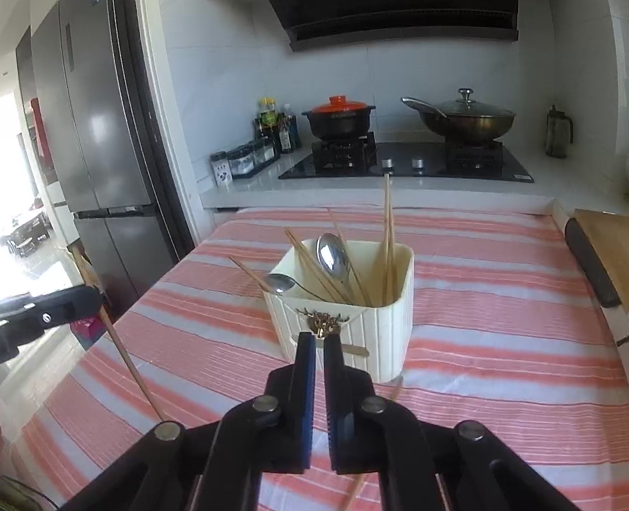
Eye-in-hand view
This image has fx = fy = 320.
Prompt: Quick one: depth of the spot at pixel x=520, y=261? Report lengths in inches.
Response: About 19.6 in from the camera.

Prompt: Say which is more distant from the camera: the spot at pixel x=224, y=368 or the spot at pixel x=294, y=46.
Response: It's the spot at pixel x=294, y=46.

Prompt: What's the camera's distance to the spot at pixel x=452, y=48? Report lengths in inches.
Response: Maybe 36.5 in.

Prompt: What's the depth of the spot at pixel x=509, y=149 in this frame? Report lengths in inches.
Response: Roughly 37.9 in from the viewpoint.

Prompt: What distance is the spot at pixel x=298, y=407 from the camera at? Report lengths in inches.
Response: The depth is 3.1 in.

Prompt: What depth would a depth sensor at the camera report for the spot at pixel x=478, y=341? Report lengths in inches.
Response: Somewhere near 14.6 in.

Prompt: Say how far the spot at pixel x=509, y=149 is from the spot at pixel x=224, y=368. Report lengths in inches.
Response: My estimate is 45.3 in.

